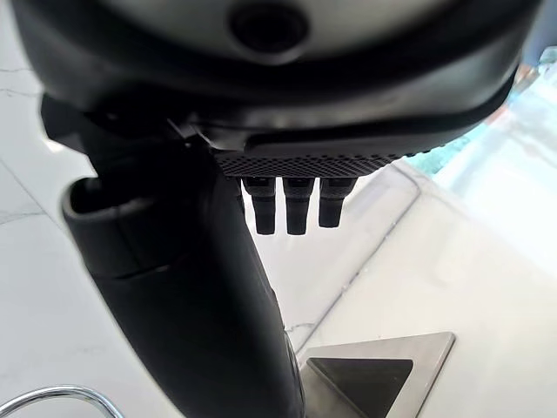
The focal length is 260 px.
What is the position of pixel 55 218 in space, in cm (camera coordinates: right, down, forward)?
(-39.1, -0.1, 46.3)

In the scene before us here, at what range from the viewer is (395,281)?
1.683 ft

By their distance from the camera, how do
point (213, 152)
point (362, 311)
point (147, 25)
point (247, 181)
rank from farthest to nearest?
1. point (362, 311)
2. point (247, 181)
3. point (213, 152)
4. point (147, 25)

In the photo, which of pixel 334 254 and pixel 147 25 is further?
pixel 334 254

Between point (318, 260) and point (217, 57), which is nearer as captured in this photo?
point (217, 57)

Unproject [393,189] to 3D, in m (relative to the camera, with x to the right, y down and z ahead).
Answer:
(0.340, -0.085, 0.768)

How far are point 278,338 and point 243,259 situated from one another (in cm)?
3.0

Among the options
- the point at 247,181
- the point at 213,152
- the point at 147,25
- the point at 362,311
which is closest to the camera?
the point at 147,25

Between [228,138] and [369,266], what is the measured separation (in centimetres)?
68.0

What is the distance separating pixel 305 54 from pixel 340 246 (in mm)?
674

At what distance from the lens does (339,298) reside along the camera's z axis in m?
0.64

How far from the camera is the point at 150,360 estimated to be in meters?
0.06

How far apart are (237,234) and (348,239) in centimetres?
67.0

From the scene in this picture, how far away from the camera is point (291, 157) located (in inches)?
2.56

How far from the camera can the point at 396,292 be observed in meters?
0.49

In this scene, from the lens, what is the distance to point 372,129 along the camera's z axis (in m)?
0.05

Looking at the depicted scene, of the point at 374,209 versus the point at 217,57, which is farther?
the point at 374,209

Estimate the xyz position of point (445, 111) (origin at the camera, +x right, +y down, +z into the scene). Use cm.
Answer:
(3.3, -2.1, 5.2)

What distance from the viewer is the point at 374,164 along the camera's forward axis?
7.3 cm

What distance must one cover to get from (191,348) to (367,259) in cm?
67.5

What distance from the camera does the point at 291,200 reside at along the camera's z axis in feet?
0.54

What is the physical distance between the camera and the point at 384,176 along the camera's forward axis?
0.79 meters

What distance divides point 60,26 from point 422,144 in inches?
2.68
